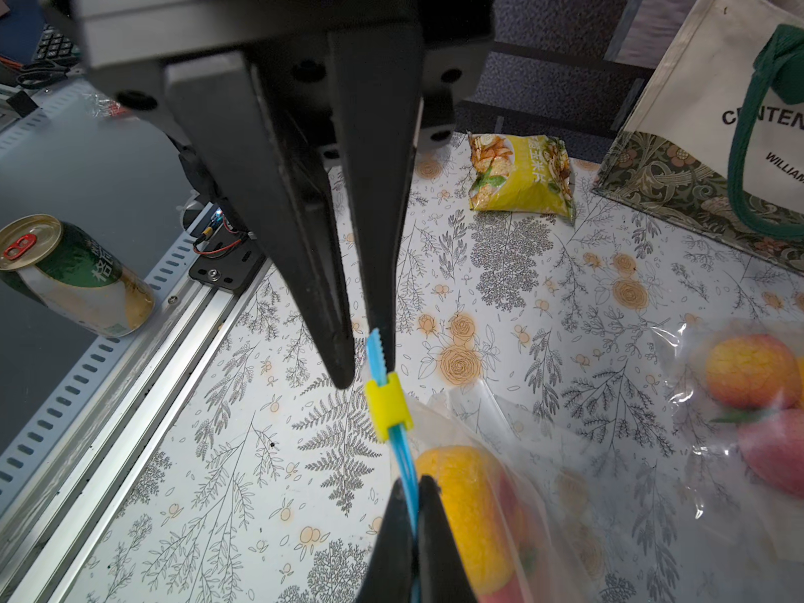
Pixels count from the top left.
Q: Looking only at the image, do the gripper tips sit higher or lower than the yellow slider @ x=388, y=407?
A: In the image, the gripper tips appear lower than the yellow slider @ x=388, y=407.
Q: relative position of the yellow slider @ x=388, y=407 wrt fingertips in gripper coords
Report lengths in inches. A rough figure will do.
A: Left: 0 inches, then up: 1 inch, then forward: 0 inches.
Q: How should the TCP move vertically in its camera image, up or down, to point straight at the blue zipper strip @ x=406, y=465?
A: Up.
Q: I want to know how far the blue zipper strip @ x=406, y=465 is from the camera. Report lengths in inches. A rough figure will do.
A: 3 inches.
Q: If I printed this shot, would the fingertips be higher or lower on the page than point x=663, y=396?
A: The fingertips are lower in the shot.
